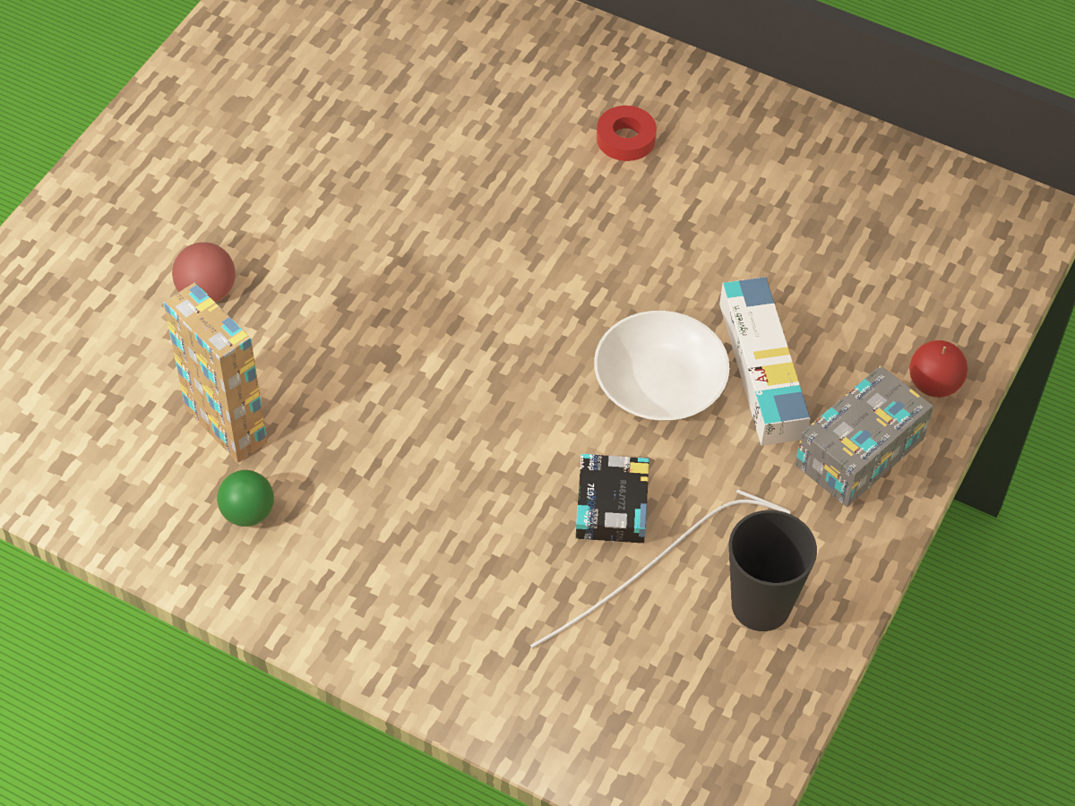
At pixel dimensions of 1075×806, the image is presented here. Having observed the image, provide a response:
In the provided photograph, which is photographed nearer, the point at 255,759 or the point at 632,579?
the point at 632,579

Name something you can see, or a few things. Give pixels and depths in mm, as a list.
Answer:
- bowl (661, 365): 2293 mm
- ball (204, 270): 2283 mm

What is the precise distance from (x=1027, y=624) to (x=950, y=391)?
0.729m

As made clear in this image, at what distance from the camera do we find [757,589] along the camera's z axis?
80.08 inches

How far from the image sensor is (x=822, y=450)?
2.167 metres

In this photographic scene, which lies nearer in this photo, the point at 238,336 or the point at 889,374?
the point at 238,336

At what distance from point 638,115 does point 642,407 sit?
1.307 ft

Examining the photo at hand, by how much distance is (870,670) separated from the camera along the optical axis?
2833 millimetres

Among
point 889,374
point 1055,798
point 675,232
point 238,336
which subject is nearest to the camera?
point 238,336

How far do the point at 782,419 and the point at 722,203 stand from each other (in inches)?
12.82

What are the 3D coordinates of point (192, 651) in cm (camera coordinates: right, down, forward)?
(-45.2, 32.5, 283.3)

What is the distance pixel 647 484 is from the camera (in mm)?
2177

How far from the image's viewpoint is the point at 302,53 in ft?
8.366

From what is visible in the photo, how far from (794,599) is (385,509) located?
424 mm

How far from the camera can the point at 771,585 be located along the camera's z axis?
2.018 meters

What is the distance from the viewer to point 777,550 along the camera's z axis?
210.5cm

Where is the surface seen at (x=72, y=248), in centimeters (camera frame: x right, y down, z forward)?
(-51.1, -17.0, 237.6)

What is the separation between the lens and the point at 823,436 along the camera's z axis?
7.135 feet
